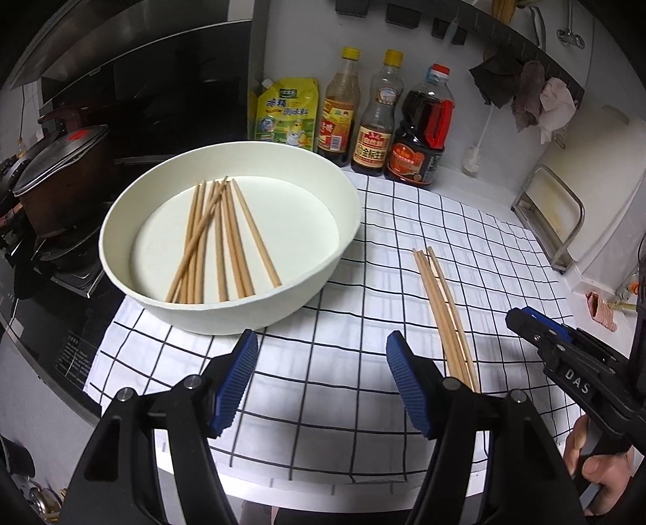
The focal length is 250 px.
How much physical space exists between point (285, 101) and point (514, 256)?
1.793 ft

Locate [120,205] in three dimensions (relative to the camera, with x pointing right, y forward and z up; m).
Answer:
(-0.244, 0.217, 0.080)

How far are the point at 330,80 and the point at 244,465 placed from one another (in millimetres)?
593

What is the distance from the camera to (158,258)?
0.781ft

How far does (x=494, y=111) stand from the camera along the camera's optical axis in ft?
1.161

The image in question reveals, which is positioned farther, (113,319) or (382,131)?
(382,131)

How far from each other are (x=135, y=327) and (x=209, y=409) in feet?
0.688

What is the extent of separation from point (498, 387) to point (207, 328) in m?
0.310

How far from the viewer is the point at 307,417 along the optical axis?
0.178 metres

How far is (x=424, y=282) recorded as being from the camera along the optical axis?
0.294 m

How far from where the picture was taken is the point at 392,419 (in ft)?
0.606

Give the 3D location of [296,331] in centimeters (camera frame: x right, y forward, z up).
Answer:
(-2.5, 23.3, -5.8)

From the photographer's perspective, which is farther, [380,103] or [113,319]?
[380,103]

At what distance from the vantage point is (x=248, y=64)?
0.308m

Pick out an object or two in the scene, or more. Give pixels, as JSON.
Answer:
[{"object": "white bowl", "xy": [323, 259]}, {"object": "lidded pot", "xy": [57, 170]}]

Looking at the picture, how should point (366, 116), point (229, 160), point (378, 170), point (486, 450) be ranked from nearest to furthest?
point (486, 450) < point (229, 160) < point (366, 116) < point (378, 170)

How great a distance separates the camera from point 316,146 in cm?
48.2

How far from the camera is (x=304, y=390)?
0.195m
